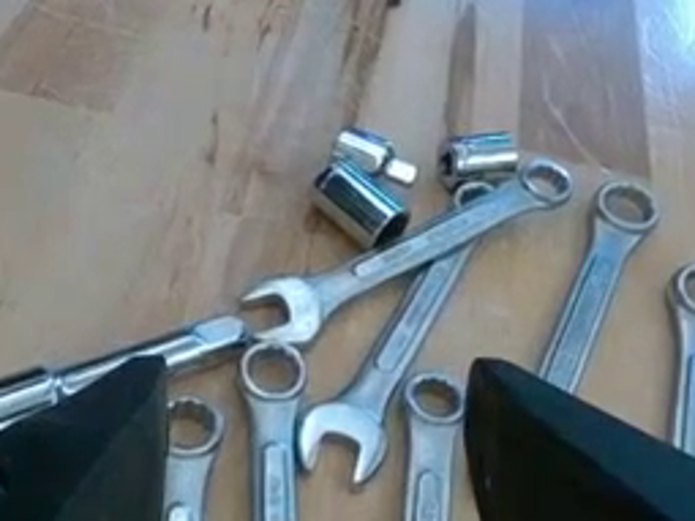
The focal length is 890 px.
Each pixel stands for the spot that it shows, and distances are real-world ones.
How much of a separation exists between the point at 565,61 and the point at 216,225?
0.158m

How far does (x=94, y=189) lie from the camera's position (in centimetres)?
26.3

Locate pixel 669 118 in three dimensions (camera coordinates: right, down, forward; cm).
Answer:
(11.2, -5.0, 33.2)

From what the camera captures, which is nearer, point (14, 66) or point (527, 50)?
point (14, 66)

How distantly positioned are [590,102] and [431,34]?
0.205 feet

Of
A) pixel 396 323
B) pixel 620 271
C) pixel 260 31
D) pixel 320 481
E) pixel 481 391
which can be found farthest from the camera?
pixel 260 31

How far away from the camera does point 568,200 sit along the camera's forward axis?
0.964 ft

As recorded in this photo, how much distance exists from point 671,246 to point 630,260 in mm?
16

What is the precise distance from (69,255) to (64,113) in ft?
0.200

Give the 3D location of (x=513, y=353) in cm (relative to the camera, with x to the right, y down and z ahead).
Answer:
(4.4, 2.5, 25.2)

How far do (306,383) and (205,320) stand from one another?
0.107 ft

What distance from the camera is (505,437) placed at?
0.094 m

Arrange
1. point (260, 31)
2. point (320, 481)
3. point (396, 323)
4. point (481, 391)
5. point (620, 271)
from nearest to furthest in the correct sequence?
1. point (481, 391)
2. point (320, 481)
3. point (396, 323)
4. point (620, 271)
5. point (260, 31)

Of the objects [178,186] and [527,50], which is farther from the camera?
[527,50]

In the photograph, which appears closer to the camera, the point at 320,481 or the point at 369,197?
the point at 320,481

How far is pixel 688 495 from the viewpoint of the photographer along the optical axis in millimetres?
75

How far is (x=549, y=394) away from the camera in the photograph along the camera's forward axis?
0.320 feet

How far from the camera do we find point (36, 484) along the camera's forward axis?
0.069 m

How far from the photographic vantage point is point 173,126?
0.286m

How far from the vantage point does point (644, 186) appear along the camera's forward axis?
0.306 metres

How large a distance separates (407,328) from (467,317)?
0.021 metres

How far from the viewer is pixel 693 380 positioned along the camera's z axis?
10.01 inches

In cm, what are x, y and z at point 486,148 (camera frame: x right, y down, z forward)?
(4.2, -3.5, 28.5)
